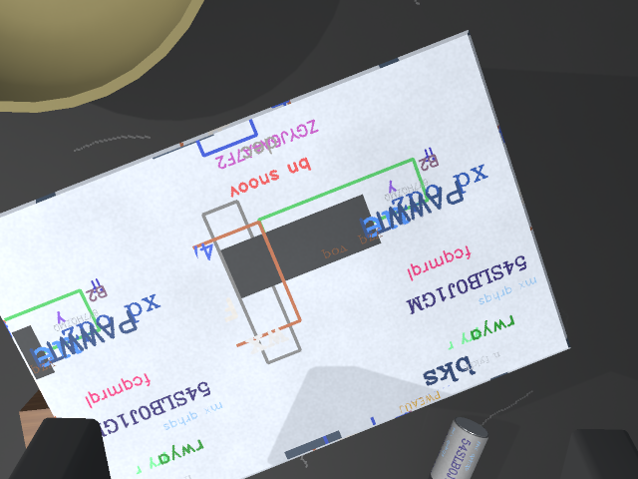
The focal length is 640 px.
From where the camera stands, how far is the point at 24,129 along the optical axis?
8.56 inches

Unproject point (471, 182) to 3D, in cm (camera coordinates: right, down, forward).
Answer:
(3.3, -1.3, 13.8)

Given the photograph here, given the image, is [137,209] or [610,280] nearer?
[137,209]

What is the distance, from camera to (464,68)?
0.134 metres

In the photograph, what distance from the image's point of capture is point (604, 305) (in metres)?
0.241

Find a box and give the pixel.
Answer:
(280,274)

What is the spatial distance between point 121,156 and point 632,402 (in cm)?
21.6

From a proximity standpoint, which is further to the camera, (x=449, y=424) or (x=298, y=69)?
(x=449, y=424)

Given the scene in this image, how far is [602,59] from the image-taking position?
8.78 inches

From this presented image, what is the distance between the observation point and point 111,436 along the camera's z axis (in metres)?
0.145

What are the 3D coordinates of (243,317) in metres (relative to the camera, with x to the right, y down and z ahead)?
(-0.017, 0.017, 0.142)

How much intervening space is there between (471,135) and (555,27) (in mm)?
110

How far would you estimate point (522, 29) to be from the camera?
0.220m

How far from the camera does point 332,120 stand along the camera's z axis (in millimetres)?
134

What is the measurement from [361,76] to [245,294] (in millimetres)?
53

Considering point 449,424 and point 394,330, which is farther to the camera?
point 449,424

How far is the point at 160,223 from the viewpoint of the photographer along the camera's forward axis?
137 millimetres

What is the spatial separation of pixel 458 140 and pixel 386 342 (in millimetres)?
48
